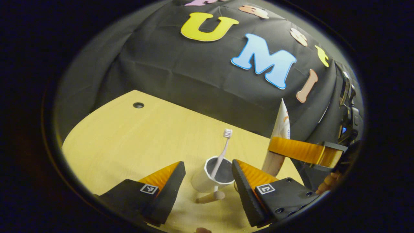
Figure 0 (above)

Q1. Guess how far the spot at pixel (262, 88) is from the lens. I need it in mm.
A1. 558

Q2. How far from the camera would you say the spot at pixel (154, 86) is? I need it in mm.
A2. 575

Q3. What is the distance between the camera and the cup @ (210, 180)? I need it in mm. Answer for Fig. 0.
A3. 180

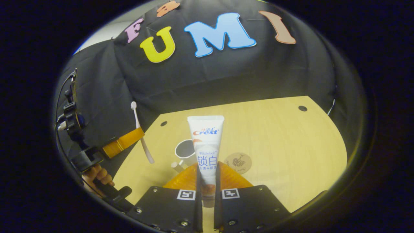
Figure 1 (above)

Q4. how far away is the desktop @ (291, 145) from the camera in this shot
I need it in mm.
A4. 262

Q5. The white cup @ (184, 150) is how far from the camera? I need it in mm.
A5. 301

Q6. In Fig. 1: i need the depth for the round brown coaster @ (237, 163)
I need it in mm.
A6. 293

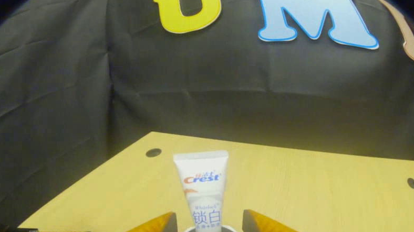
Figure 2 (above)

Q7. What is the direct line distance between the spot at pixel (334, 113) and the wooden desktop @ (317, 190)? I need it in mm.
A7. 248

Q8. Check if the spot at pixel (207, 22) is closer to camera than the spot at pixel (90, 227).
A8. Nope.

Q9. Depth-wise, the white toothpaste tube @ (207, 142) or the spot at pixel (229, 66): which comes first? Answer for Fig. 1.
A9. white toothpaste tube @ (207, 142)

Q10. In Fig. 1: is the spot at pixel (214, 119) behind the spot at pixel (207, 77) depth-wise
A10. Nope.

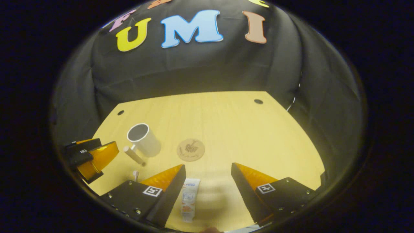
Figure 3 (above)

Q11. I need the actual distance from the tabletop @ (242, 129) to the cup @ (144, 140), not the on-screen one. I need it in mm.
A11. 333

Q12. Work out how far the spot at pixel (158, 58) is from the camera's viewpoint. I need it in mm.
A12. 483

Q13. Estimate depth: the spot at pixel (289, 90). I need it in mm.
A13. 527

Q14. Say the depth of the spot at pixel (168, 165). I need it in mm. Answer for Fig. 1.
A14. 350

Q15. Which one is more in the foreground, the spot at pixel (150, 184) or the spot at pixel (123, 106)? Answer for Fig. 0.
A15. spot at pixel (150, 184)

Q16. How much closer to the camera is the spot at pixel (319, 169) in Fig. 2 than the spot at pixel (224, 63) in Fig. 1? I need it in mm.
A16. 152

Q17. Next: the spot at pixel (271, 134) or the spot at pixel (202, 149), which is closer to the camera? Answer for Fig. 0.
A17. spot at pixel (202, 149)

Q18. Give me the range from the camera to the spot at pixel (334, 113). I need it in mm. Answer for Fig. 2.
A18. 379

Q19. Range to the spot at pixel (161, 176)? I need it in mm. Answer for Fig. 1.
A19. 306

